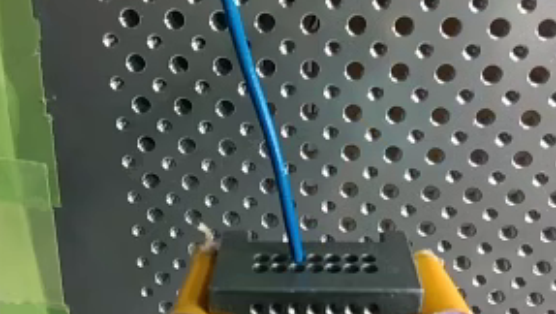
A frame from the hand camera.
Say how far the spot at pixel x=111, y=260 is from the spot at pixel x=202, y=123. Use cm. Round it.
10 cm.

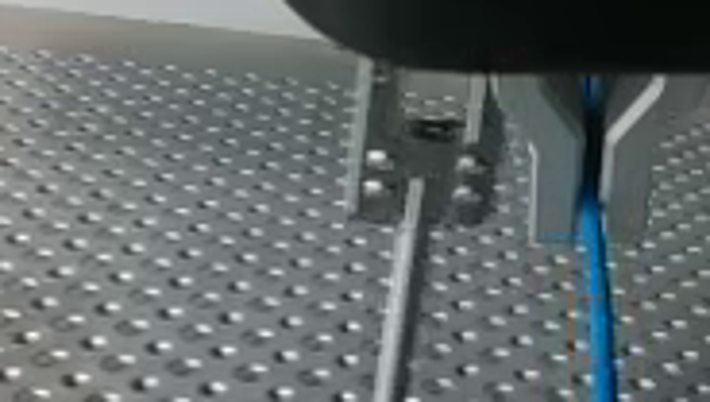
Say how far the clip-topped post located at x=391, y=353 is from the spot at pixel x=225, y=172. Use cm. Round it.
24 cm.

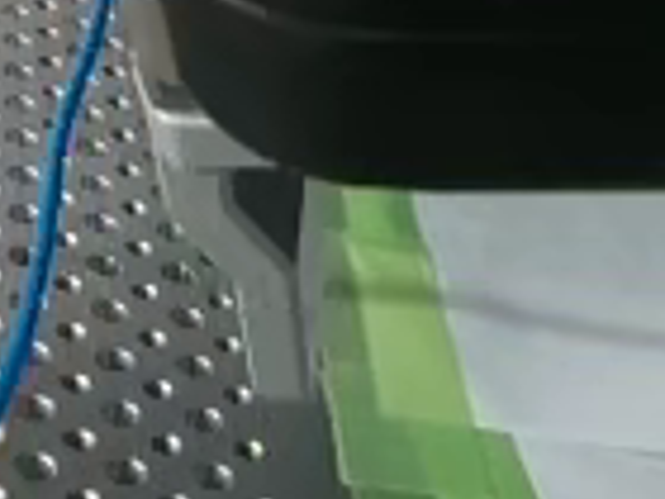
Say how far the spot at pixel x=182, y=292 is from the spot at pixel x=510, y=415. Use cm. Round it.
9 cm.

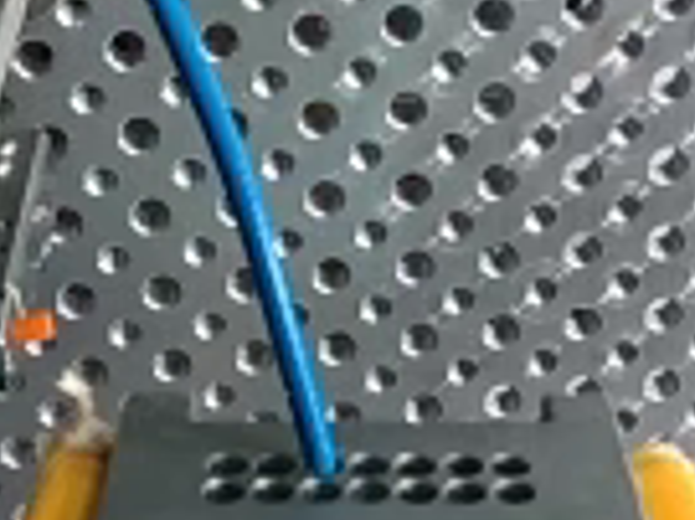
Say how far the spot at pixel x=131, y=311 is from the spot at pixel x=100, y=2. Use cm. Round it.
8 cm.

